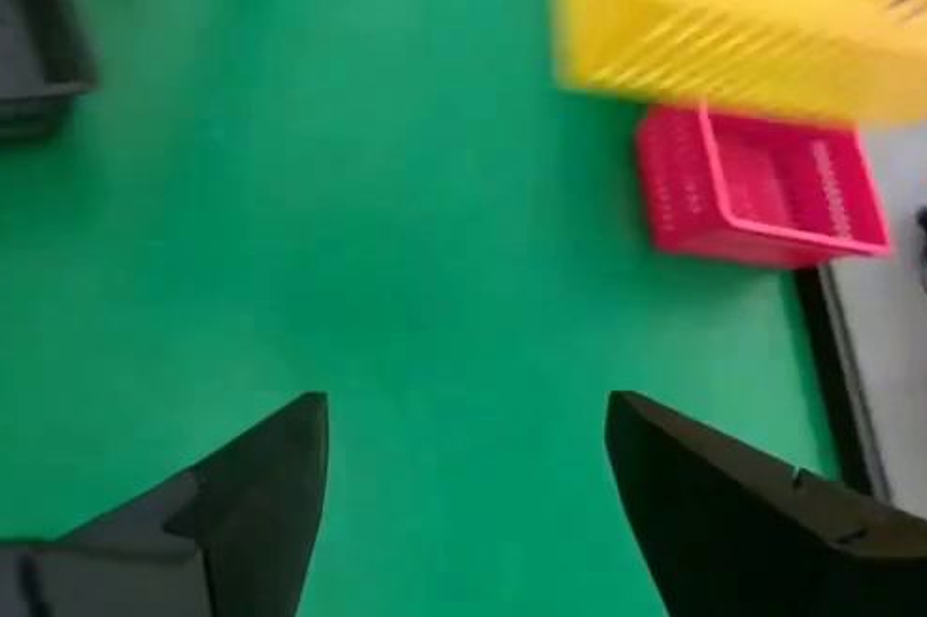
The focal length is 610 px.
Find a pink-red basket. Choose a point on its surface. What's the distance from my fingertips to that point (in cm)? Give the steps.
Where the fingertips would meet: at (468, 415), depth: about 10.9 cm
Pink-red basket: at (759, 191), depth: about 42.9 cm
Ahead = object depth - fingertip depth = 42.9 - 10.9 = 32.0 cm
Right of the fingertips: about 23.7 cm
Down from the fingertips: about -10.3 cm
Total distance = sqrt(ahead^2 + right^2 + down^2) = sqrt(32.0^2 + 23.7^2 + (-10.3)^2) = 41.1 cm
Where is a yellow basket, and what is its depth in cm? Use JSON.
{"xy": [835, 44], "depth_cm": 13.8}
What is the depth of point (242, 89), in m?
0.298
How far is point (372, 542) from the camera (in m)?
0.259
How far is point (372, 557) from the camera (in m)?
0.258
